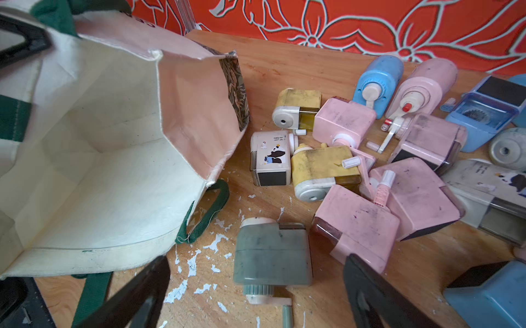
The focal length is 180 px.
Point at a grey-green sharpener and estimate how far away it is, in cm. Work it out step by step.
Location: (272, 252)
Opposite edges: (234, 269), (312, 276)
Size in the image = sqrt((312 - 234)^2 + (276 - 269)^2) = 78 px
Physical size ≈ 8.1 cm
Distance = focal length * physical size / size in the image = 180 * 8.1 / 78 = 18.7 cm
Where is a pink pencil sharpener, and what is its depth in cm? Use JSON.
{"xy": [357, 224], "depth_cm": 20.1}
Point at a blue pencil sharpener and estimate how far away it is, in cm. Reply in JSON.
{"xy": [380, 78], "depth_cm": 28.9}
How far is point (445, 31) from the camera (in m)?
0.40
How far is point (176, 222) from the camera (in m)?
0.28
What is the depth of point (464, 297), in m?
0.17
